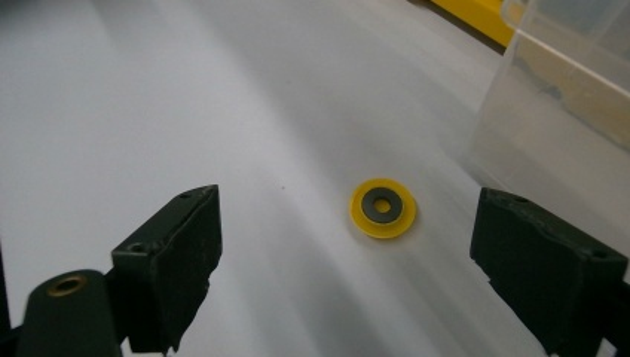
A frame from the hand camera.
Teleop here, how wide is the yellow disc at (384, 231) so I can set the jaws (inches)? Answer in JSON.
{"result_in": 1.1}
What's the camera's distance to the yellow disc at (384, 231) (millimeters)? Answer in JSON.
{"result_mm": 141}
